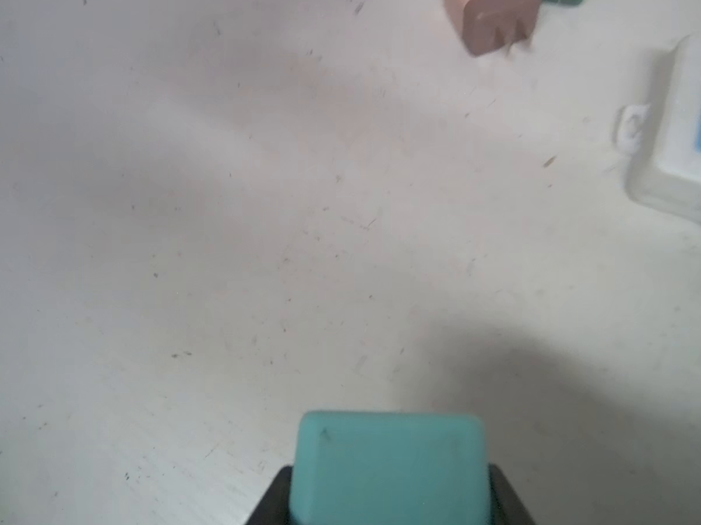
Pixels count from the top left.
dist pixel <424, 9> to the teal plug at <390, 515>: 26.7 cm.
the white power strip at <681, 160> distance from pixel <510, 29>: 11.6 cm.
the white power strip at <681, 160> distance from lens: 15.3 cm.
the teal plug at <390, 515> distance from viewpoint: 7.5 cm.
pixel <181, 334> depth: 20.3 cm.
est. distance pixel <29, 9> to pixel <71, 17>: 4.1 cm.
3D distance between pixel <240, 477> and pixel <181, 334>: 7.0 cm.
